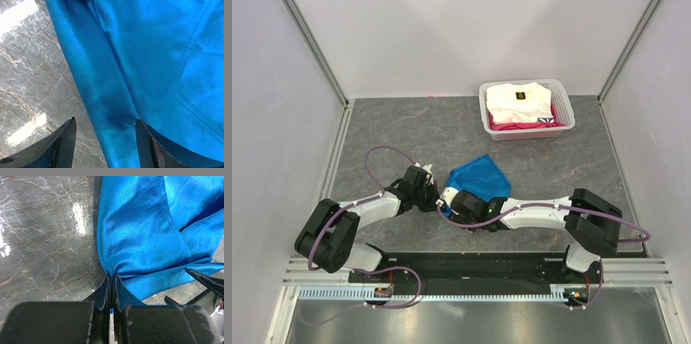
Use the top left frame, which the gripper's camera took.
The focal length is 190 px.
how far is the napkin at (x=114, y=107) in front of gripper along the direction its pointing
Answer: 1.1 centimeters
